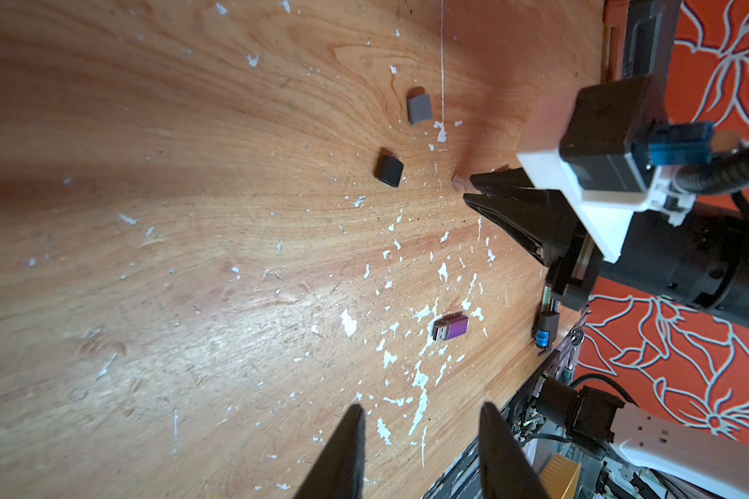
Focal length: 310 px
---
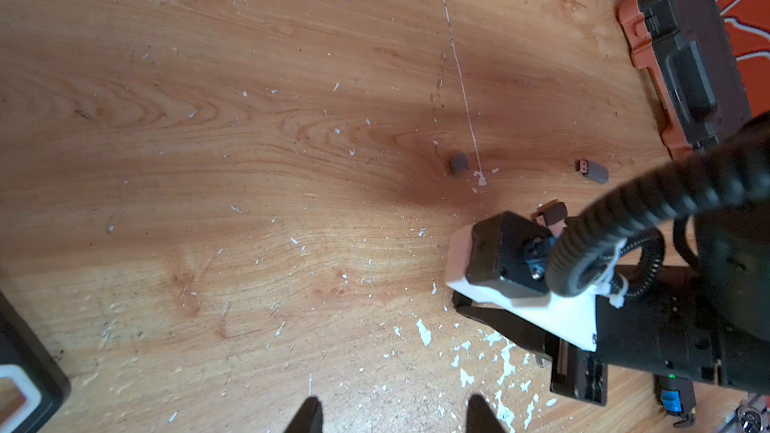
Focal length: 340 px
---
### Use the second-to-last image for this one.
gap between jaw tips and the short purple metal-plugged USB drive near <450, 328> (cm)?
19.1 centimeters

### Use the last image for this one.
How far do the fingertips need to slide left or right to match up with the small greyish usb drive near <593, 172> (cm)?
23.3 centimeters right

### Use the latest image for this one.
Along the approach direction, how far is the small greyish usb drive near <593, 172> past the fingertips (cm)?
31.2 centimeters

